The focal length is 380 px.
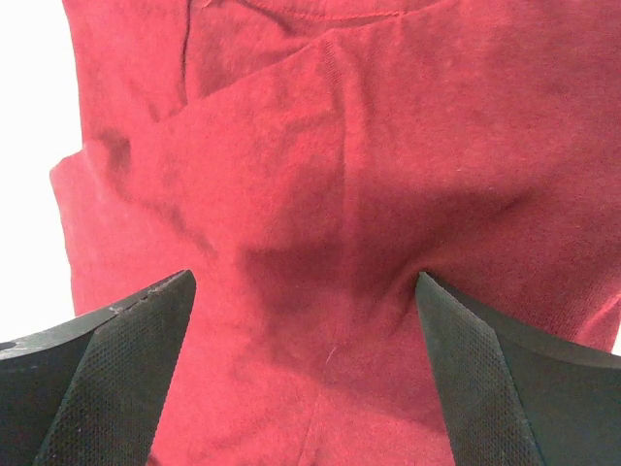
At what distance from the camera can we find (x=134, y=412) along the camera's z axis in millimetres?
102

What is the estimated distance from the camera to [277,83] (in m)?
0.148

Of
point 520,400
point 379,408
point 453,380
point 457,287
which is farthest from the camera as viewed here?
point 379,408

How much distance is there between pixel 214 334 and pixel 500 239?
0.440ft

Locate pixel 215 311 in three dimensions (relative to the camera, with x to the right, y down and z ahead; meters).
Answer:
(-0.049, 0.039, 0.181)

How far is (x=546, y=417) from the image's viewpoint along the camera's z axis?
0.063 metres

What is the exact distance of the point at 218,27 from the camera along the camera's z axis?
6.20 inches

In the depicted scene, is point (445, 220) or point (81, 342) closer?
point (81, 342)

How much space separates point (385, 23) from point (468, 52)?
0.096 ft

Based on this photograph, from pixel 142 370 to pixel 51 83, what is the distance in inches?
6.92

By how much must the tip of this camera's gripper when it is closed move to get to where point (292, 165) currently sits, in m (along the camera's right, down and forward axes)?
(-0.005, -0.044, 0.000)

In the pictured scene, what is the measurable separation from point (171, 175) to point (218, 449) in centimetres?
14.0

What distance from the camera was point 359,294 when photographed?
0.147 m

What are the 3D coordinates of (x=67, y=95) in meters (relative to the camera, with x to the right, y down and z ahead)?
(-0.132, -0.070, 0.197)

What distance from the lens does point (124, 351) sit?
96 mm

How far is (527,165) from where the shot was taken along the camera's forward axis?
11.3 centimetres

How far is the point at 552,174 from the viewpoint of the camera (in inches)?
4.44

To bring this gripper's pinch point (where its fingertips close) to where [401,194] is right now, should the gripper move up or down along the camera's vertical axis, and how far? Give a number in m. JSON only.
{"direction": "up", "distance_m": 0.031}

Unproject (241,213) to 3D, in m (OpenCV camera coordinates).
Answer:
(-0.033, -0.007, 0.161)

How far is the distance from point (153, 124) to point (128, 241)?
63mm

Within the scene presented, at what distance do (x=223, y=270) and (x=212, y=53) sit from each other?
3.69 inches

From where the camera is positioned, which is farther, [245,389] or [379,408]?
[245,389]

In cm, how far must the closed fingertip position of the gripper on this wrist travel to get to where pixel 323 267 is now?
1.0

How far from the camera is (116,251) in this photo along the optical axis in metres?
0.203

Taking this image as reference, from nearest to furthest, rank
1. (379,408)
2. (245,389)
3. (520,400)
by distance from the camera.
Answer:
(520,400) < (379,408) < (245,389)

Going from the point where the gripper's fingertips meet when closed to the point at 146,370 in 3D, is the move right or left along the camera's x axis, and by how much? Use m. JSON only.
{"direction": "left", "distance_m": 0.044}
